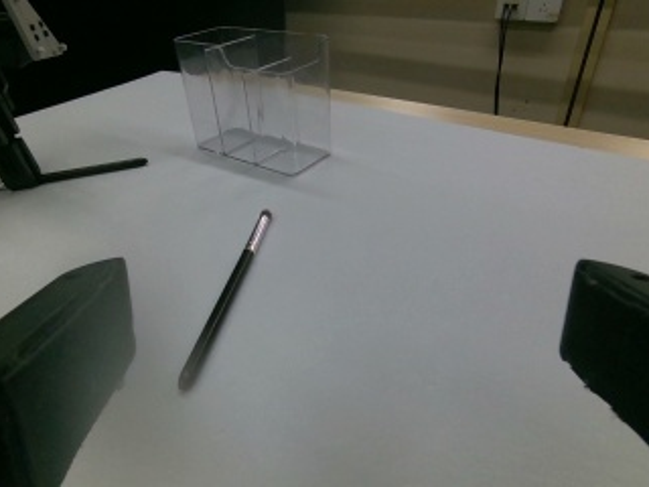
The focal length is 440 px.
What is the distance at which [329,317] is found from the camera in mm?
237

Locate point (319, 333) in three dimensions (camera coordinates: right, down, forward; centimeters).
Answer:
(-0.3, 4.7, 22.8)

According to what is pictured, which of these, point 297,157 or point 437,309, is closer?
point 437,309

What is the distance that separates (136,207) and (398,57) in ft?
4.618

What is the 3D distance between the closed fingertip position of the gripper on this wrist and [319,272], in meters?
0.156

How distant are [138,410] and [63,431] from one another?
14.5 centimetres

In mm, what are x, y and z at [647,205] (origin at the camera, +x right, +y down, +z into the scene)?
(226, -26, 316)

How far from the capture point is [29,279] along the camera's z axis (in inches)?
10.63

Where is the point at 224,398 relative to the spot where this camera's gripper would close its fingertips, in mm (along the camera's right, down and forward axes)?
(-49, 64, 84)

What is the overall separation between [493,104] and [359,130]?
1195mm

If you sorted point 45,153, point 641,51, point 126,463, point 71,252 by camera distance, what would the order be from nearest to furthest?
1. point 126,463
2. point 71,252
3. point 45,153
4. point 641,51

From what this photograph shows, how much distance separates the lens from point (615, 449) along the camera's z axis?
174 mm

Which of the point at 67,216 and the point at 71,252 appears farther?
the point at 67,216

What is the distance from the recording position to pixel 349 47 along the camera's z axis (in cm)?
160.5

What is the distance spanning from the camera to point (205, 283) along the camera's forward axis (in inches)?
10.33

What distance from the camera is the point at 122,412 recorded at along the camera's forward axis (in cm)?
19.2

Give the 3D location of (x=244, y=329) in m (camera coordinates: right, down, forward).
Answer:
(-0.042, 0.045, 0.231)

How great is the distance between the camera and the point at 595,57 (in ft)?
4.191

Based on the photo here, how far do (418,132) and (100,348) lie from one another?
1.337 feet

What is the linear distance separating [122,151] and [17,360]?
16.62 inches

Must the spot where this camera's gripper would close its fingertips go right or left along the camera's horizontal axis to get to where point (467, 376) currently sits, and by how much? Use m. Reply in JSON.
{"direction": "right", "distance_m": 0.061}

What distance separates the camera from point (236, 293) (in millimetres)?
255

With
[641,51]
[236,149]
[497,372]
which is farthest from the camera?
[641,51]

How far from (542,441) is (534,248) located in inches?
5.32

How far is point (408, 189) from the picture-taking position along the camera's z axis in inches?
13.65

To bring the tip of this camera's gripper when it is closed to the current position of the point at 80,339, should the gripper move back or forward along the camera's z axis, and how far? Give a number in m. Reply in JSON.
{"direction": "back", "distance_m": 0.046}

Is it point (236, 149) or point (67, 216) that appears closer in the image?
point (67, 216)
